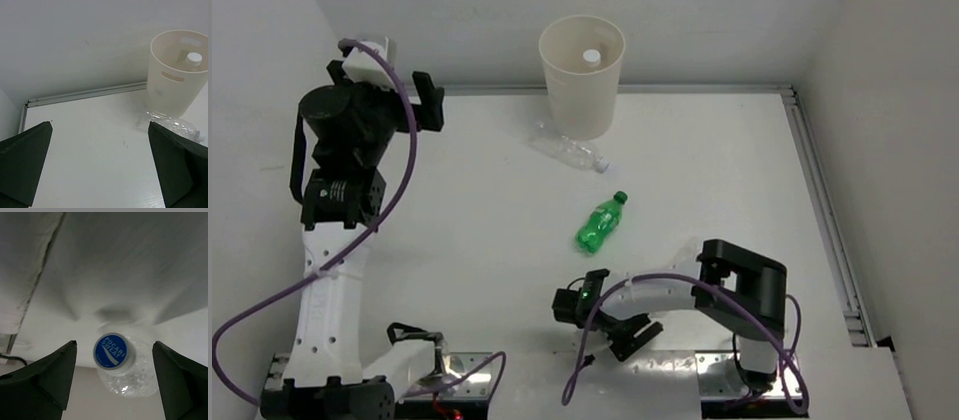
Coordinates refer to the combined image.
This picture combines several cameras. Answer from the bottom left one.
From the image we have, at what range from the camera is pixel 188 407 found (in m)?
0.072

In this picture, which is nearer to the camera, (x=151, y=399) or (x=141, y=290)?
(x=141, y=290)

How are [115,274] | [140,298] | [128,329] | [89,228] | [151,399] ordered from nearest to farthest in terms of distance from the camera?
[89,228]
[115,274]
[140,298]
[128,329]
[151,399]

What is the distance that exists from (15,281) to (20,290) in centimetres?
1.1

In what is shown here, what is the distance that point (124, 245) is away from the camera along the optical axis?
6.6 cm

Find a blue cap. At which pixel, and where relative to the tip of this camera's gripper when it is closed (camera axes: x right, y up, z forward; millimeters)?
[114,351], offset (-2, -1, -32)

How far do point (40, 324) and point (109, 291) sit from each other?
97 mm

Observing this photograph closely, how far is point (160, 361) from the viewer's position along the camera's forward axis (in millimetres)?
117

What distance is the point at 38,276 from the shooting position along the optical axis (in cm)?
9.2

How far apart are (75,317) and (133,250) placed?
8.9cm

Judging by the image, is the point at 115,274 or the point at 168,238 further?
the point at 115,274

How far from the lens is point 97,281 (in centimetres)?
9.2

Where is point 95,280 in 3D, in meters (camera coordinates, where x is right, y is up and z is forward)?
(-0.004, 0.019, 0.091)

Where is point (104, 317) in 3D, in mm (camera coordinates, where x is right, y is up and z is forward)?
(1, -1, 140)

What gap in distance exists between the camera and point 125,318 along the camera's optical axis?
0.458ft

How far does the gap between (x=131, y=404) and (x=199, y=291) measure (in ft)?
2.317

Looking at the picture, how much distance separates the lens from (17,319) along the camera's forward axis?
15.3 centimetres

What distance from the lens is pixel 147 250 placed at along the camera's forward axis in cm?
6.7
